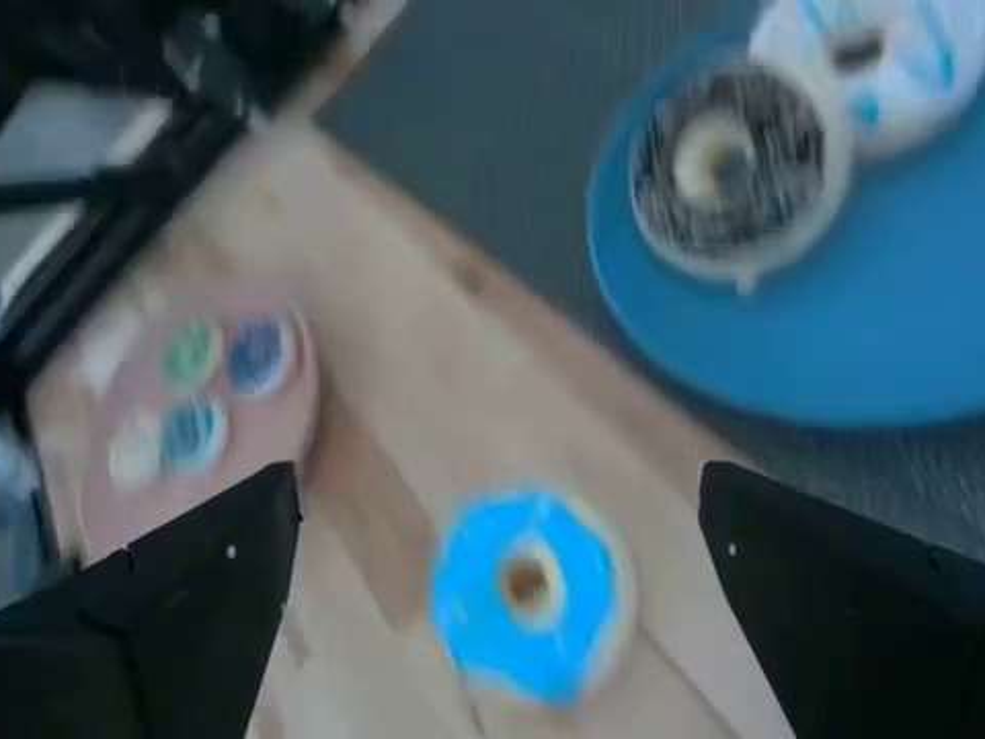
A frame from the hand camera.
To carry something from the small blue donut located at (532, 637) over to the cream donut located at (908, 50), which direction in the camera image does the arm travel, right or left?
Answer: right
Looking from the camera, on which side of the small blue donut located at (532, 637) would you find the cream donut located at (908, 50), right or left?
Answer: right
